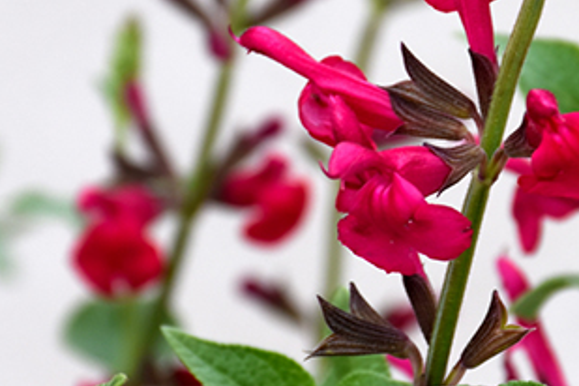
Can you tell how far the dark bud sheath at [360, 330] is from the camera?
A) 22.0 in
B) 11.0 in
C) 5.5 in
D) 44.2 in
B)
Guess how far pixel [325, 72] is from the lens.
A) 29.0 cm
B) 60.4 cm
A)
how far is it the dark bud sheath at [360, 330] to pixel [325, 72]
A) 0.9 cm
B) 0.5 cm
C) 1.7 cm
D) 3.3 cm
D)
